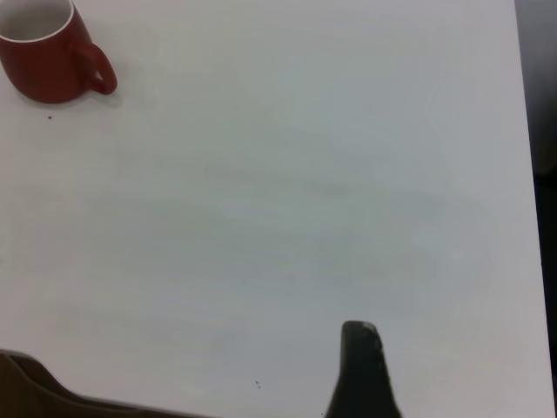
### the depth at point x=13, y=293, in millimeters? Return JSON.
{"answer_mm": 481}

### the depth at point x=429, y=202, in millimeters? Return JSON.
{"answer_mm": 549}

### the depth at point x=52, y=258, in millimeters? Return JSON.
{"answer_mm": 499}

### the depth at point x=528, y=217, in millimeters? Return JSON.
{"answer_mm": 546}

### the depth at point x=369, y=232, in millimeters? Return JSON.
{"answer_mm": 529}

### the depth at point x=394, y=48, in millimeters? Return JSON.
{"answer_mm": 650}

